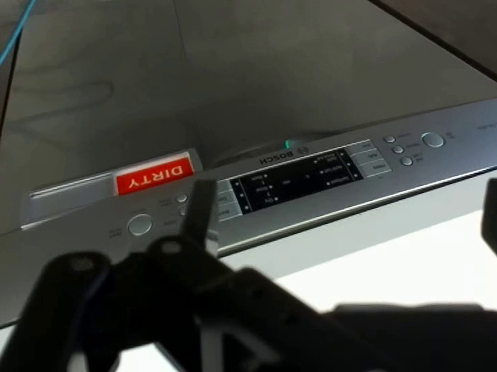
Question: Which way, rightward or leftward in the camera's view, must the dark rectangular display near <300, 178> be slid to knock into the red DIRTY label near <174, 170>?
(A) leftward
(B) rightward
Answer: A

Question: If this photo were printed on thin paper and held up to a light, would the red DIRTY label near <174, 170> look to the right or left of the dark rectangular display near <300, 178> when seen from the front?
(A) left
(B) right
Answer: A

